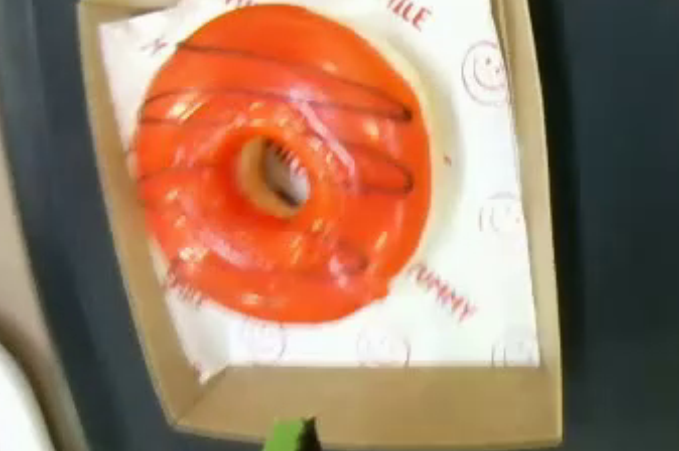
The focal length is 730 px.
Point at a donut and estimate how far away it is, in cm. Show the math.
Pixel: (242, 113)
Endpoints: (282, 5), (282, 321)
Span in pixels = 321 − 5 = 316 px
True span ≈ 8.9 cm
Distance = focal length × true span ÷ span in pixels = 730 × 8.9 ÷ 316 = 20.6 cm
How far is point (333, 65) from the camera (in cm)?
18.3
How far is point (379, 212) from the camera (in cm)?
19.1
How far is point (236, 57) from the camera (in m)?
0.19
